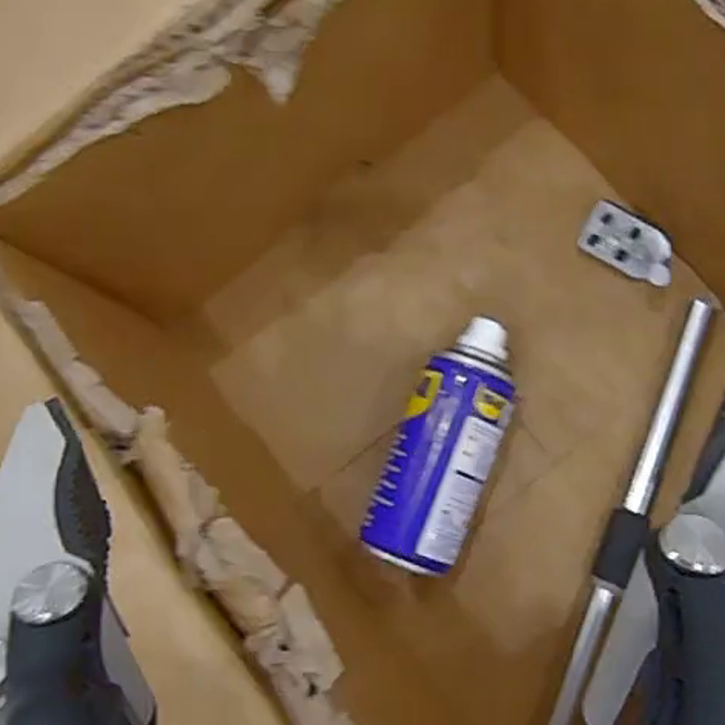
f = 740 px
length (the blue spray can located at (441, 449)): 4.5 inches
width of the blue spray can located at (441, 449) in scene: 1.7 inches
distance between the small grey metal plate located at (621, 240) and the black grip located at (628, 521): 5.1 inches
